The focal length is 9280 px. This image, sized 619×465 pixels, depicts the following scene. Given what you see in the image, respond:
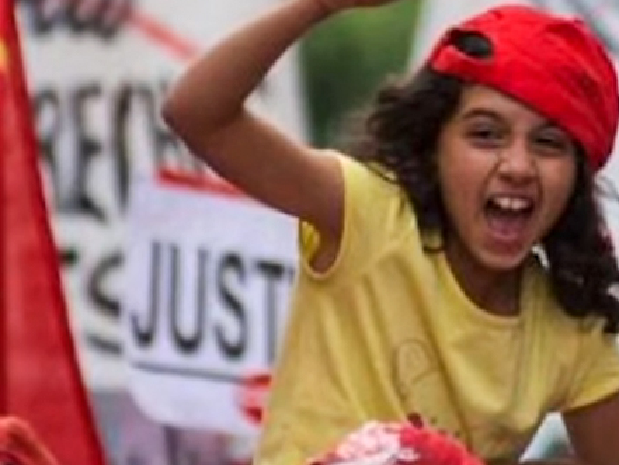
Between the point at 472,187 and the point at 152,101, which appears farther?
the point at 152,101

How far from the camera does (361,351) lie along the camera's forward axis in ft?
42.7

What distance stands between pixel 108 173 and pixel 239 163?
5.93 metres

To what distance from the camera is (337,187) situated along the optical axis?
12.9 meters

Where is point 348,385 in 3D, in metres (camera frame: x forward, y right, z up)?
(13.00, 0.06, -0.21)

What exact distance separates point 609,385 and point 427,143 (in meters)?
0.49

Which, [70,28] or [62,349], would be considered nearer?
[62,349]

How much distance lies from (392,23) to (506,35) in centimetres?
3208

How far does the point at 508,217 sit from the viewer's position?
41.9ft

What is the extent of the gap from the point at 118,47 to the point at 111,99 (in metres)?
0.21

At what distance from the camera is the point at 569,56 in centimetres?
1281

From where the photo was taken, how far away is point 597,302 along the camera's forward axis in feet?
42.9

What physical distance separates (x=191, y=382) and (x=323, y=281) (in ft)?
12.0

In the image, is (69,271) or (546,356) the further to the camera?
(69,271)

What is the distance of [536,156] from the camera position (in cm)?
1280

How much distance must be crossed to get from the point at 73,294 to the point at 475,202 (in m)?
5.61

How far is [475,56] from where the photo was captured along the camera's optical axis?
1285 centimetres

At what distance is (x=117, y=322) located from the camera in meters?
18.4

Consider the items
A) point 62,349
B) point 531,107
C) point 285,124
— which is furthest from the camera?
point 285,124

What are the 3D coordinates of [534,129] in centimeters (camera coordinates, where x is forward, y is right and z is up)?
(1282, 31, 14)

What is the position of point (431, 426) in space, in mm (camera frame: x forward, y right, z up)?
(12978, 171, -271)

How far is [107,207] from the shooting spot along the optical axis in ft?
61.1

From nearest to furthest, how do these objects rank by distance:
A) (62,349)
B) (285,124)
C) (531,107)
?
(531,107) → (62,349) → (285,124)
